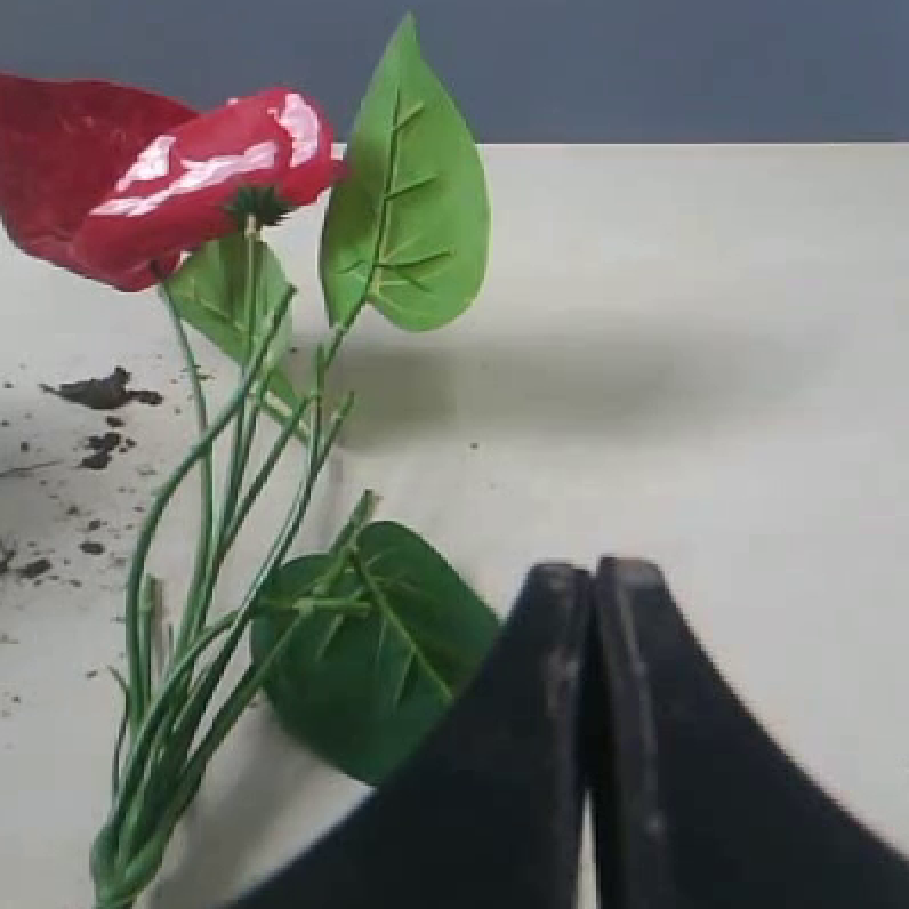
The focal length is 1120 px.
1. What left-right shift would put the TCP in line with the red bloom at pixel (113, 177)?
Something like 19 cm left.
2. I need to center on the soil at pixel (103, 393). Shift left or right?
Easy: left.
3. With 50 cm more along my pointing direction, would I still be short of the red bloom at pixel (113, 177)? Reply YES or NO.
NO
4. In gripper-forward terms, how far away is the soil at pixel (103, 393) from the tips?
Looks like 34 cm.
